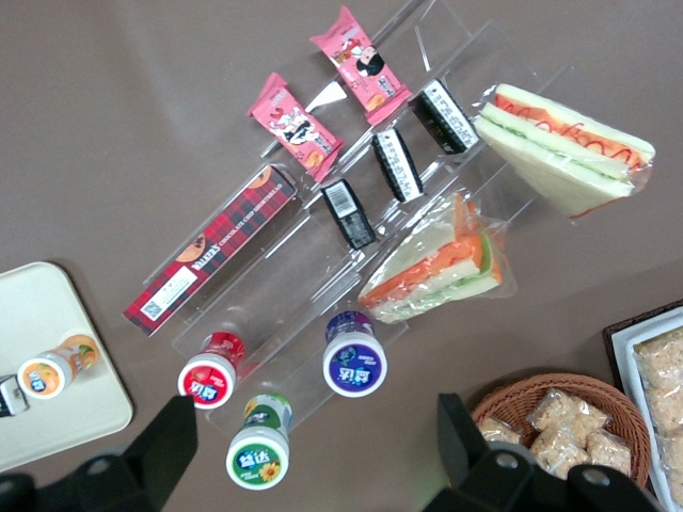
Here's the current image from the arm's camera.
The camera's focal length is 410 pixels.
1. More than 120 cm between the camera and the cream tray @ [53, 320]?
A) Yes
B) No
B
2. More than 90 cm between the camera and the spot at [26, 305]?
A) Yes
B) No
B
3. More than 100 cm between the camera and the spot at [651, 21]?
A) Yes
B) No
B
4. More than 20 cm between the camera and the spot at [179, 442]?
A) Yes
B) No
B
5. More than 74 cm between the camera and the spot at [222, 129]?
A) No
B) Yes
A
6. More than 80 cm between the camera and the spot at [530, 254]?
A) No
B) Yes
A
